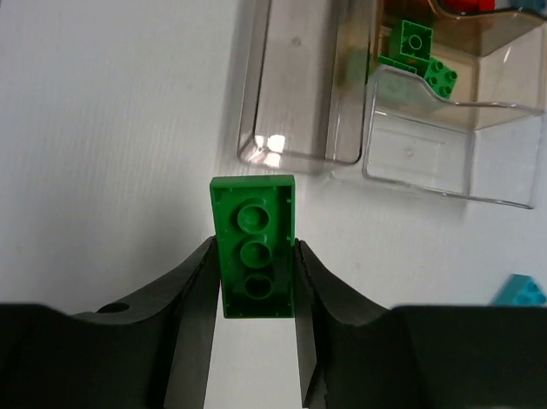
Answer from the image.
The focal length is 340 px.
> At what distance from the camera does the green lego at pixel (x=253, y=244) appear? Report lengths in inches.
5
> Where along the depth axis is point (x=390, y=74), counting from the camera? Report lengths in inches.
9
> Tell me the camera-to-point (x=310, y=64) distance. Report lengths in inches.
12
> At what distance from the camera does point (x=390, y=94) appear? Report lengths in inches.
11
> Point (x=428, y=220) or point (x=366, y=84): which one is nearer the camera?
point (x=366, y=84)
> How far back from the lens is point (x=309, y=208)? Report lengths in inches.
11
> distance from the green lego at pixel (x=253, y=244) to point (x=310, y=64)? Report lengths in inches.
8
